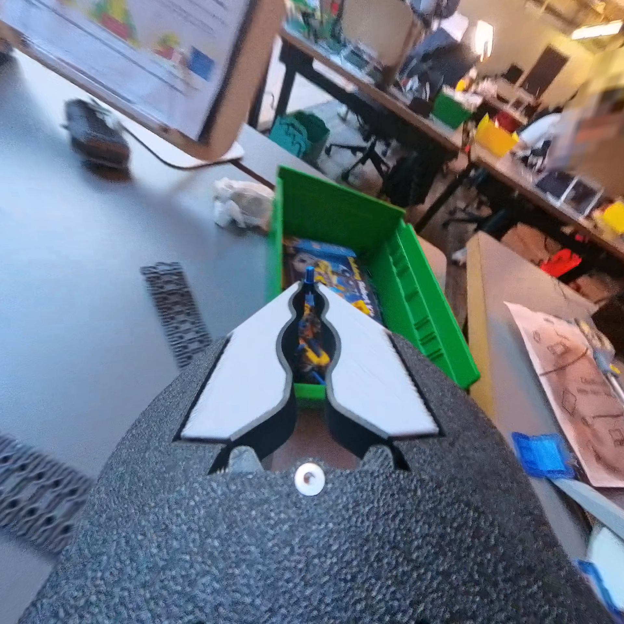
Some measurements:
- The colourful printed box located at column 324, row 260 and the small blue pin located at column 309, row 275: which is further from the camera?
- the colourful printed box
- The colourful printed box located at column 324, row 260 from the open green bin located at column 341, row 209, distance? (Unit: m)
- about 0.085 meters
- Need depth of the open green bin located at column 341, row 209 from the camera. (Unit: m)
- about 0.401 meters
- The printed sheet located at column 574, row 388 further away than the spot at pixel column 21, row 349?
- yes
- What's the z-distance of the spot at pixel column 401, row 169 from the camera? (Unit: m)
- about 2.010 meters
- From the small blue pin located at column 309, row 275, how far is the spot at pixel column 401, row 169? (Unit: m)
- about 2.263 meters
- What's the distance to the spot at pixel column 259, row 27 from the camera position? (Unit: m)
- about 0.309 meters
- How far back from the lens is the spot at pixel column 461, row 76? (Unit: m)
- about 1.850 meters
